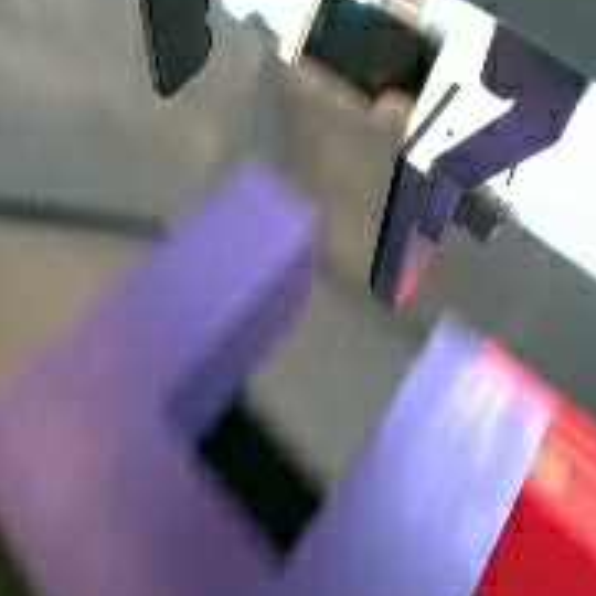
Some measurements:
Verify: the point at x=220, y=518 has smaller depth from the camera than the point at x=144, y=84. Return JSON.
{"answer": true}
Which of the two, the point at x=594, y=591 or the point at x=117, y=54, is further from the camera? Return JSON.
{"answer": "point at x=117, y=54"}
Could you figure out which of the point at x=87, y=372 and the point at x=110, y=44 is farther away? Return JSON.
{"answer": "point at x=110, y=44"}
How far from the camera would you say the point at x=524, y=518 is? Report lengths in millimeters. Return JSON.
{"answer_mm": 240}
